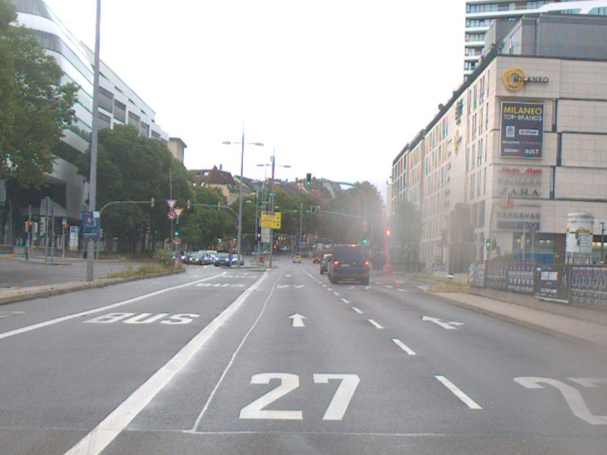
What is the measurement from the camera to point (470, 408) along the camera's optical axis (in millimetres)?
11312

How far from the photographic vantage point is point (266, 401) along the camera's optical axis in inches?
458

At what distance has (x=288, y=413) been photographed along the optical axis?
10.8m

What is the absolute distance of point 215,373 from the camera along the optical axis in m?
14.3

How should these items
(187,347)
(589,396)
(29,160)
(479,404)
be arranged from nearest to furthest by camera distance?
(479,404) < (589,396) < (187,347) < (29,160)

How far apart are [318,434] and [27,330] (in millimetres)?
12627

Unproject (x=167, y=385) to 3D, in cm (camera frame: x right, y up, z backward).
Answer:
(-157, -174, -1298)

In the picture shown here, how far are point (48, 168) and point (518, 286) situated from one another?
166ft

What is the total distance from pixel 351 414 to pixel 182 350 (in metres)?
7.04

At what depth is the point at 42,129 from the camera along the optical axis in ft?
253

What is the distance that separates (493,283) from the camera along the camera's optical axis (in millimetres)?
37329

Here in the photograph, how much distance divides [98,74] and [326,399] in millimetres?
38820

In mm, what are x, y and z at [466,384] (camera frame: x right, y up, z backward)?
(1961, -1795, -13404)

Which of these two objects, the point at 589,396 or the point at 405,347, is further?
the point at 405,347

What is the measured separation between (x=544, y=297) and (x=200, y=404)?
19.5 metres

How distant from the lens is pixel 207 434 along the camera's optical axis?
9.51m

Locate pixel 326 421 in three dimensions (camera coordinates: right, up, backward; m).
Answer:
(0.21, -1.69, -10.22)

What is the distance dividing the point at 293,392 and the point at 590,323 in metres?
12.9

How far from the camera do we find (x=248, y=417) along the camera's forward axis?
1048 centimetres

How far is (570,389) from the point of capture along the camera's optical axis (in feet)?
42.8

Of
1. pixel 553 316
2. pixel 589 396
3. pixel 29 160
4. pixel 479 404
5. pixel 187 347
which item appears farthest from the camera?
pixel 29 160

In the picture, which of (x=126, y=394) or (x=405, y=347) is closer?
(x=126, y=394)
